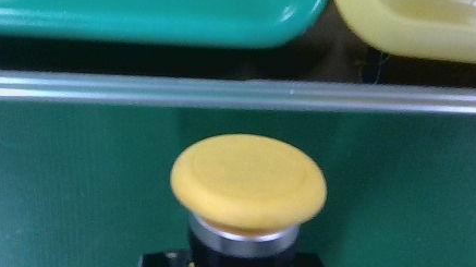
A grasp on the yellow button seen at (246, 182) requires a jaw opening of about 41 mm.
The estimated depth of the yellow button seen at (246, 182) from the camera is 134 mm.
